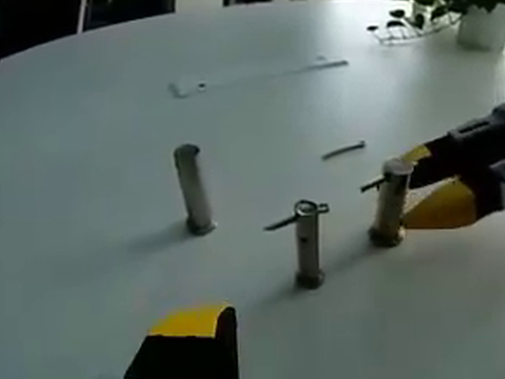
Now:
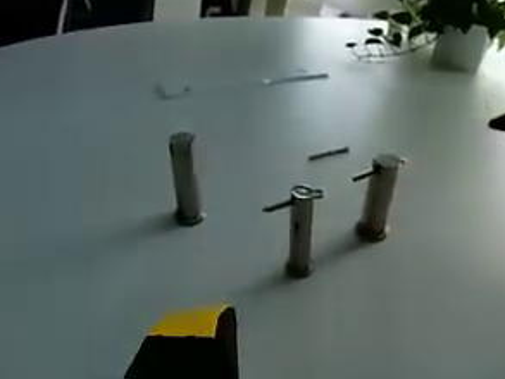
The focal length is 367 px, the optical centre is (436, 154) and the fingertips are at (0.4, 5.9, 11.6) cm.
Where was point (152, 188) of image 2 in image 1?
[163, 196]
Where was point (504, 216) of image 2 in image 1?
out of view
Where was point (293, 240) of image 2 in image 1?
[301, 253]
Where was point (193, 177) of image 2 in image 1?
[201, 187]
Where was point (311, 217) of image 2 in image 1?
[317, 232]
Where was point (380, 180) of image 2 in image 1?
[390, 186]
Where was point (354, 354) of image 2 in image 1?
[361, 366]
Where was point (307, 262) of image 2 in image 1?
[317, 273]
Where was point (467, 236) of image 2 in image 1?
[485, 238]
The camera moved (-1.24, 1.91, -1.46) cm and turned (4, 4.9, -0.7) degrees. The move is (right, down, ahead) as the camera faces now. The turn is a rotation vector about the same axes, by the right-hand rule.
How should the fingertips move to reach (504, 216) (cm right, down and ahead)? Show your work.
Match in image 1: out of view, so can't triangulate
Depth by eye ≈ 34.9 cm
Right of the camera ≈ 6.6 cm
Down from the camera ≈ 6.0 cm
From the fingertips = (right, down, depth) − fingertips = (6.6, 6.0, 34.9) − (0.4, 5.9, 11.6) = (6.2, 0.1, 23.3) cm
Between the fingers? no
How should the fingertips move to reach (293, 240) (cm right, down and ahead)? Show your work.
Match in image 1: (301, 253)
Lens distortion: significant, but it mostly cancels in the depth
With the camera's turn undone = (301, 253) rotated by (-4, -4.9, 0.7) degrees = (259, 283)
Parallax in y = 283 − 240 = 43 px
Pixels from centre = 283 − 154 = 129 px
Depth = (focal length × move down − pixels from centre × move ahead) / parallax = (367 × 1.91 − 129 × (-1.46)) / 43 = (700.97 − (-188.34)) / 43 = 889.31 / 43 = 20.7 cm
Right of the camera ≈ -8.7 cm
Down from the camera ≈ 5.2 cm
From the fingertips = (right, down, depth) − fingertips = (-8.7, 5.2, 20.7) − (0.4, 5.9, 11.6) = (-9.1, -0.7, 9.1) cm
Between the fingers? no
